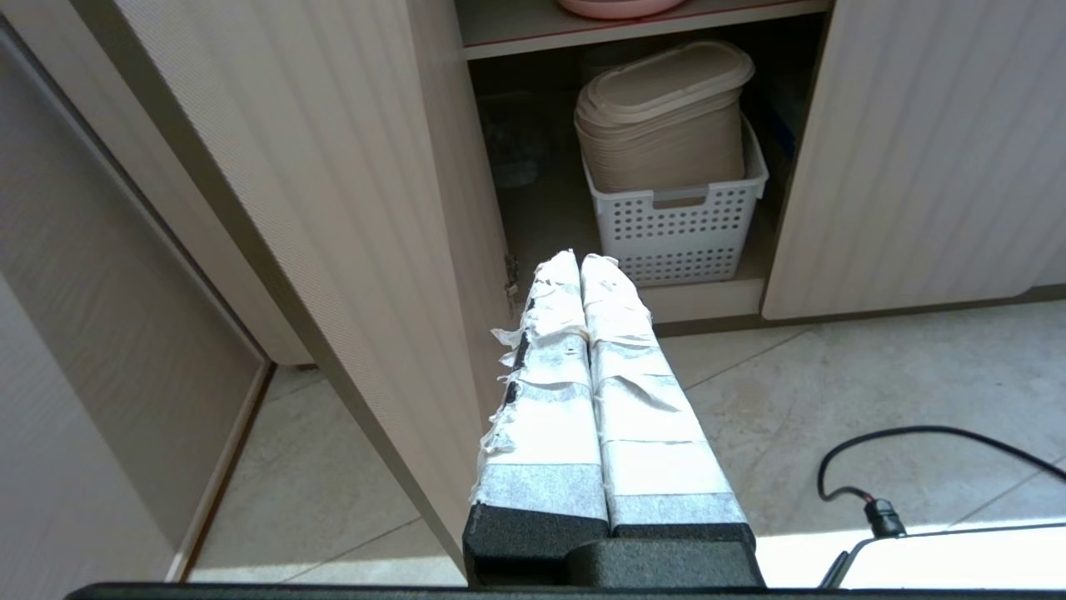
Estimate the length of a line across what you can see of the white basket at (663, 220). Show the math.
Physical size ≈ 24.2 cm
Edge pixels: (601, 239), (763, 191)
Size in the image = √((763 - 601)² + (239 - 191)²) = 169 px
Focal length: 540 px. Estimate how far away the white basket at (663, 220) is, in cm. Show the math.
Distance = focal length × physical size / size in the image = 540 × 24.2 / 169 = 77.3 cm
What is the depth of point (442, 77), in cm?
53.1
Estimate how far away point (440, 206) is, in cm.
47.4
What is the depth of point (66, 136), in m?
0.62
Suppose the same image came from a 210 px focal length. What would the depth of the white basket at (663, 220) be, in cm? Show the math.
Distance = focal length × physical size / size in the image = 210 × 24.2 / 169 = 30.1 cm
